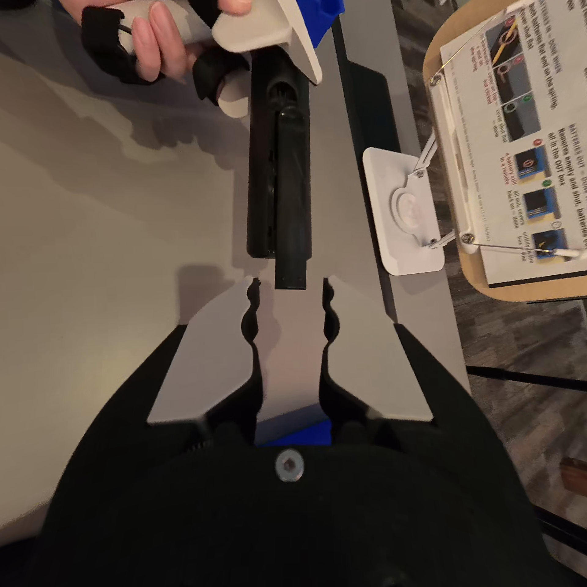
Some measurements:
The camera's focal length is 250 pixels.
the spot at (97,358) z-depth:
228 mm
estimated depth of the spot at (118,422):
62 mm
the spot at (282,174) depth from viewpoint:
161 mm
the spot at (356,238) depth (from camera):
390 mm
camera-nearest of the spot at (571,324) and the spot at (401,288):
The spot at (401,288)
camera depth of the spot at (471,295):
1796 mm
